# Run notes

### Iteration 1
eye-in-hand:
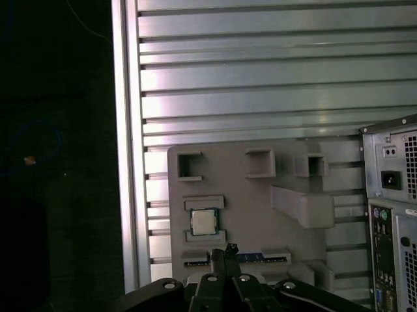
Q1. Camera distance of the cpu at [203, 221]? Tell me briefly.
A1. Estimated at 34.9 centimeters.

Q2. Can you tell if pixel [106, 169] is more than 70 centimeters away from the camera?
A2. yep

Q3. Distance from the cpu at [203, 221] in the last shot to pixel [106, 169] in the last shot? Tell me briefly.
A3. About 99.4 centimeters apart.


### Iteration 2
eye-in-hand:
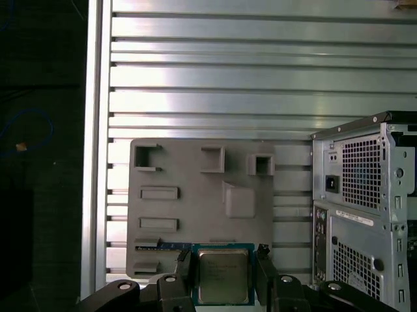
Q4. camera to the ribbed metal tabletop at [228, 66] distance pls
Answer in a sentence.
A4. The camera is 40.6 centimeters from the ribbed metal tabletop at [228, 66].

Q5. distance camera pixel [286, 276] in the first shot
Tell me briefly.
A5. About 34.9 centimeters from the camera.

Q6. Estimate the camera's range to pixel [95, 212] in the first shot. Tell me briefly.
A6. Close to 121.6 centimeters.

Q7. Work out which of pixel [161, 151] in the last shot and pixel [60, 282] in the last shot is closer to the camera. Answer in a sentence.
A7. That's pixel [161, 151] in the last shot.

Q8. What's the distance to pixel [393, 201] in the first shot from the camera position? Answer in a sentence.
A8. That's 32.3 centimeters.

